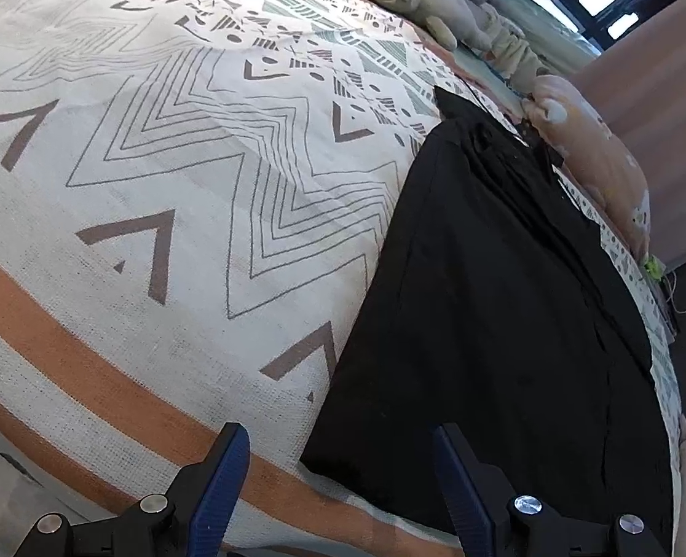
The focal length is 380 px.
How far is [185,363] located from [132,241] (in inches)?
1.93

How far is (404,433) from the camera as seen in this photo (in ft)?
0.437

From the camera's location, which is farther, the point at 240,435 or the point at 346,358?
the point at 346,358

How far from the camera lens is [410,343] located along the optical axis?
0.154m

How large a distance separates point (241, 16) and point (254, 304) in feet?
1.194

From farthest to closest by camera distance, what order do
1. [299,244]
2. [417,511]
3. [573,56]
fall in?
[573,56] → [299,244] → [417,511]

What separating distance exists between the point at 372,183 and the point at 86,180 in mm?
174

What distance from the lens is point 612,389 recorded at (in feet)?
1.016

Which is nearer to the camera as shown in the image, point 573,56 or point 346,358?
point 346,358

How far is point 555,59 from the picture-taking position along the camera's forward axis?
141.4 cm

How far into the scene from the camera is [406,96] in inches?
17.80

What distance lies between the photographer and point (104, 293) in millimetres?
104

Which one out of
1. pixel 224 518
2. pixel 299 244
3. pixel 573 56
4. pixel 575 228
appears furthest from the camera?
pixel 573 56

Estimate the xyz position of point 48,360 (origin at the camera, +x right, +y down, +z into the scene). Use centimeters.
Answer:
(-8.7, 2.1, 8.4)

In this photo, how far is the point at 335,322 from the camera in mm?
163

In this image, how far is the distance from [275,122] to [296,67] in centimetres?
11.8

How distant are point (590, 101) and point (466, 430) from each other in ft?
5.941

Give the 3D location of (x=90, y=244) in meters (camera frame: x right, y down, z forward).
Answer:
(-0.086, -0.015, 0.108)

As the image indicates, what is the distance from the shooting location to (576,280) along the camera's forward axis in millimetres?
417

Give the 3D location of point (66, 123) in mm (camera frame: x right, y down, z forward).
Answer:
(-116, -71, 119)

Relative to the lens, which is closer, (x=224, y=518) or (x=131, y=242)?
(x=224, y=518)

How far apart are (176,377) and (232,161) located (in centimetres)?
11.2

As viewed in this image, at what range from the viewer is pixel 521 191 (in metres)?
0.420
